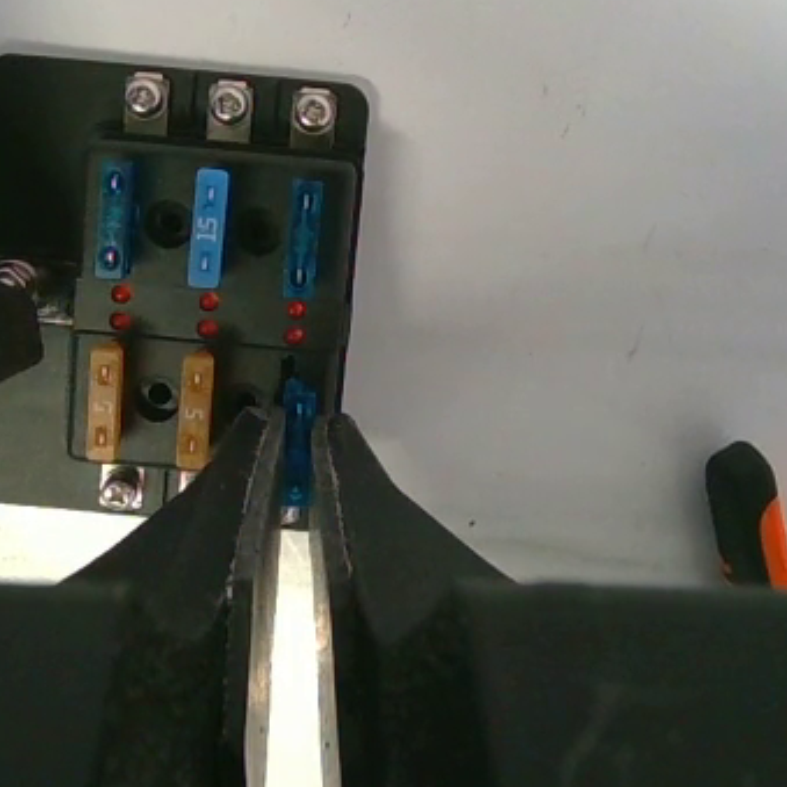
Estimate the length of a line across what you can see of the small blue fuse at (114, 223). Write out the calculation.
Real size ≈ 2.0 cm
Opposite edges: (112, 279), (117, 161)
Size in pixels = √((117 - 112)² + (279 - 161)²) = 118 px
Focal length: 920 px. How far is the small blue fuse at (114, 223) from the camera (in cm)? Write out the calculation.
Depth = focal length · real size / size in pixels = 920 · 2.0 / 118 = 15.6 cm
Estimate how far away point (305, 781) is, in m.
0.188
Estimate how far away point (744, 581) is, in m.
0.168
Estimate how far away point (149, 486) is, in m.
0.173
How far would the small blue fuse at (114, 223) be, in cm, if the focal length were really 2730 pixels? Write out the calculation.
Depth = focal length · real size / size in pixels = 2730 · 2.0 / 118 = 46.3 cm
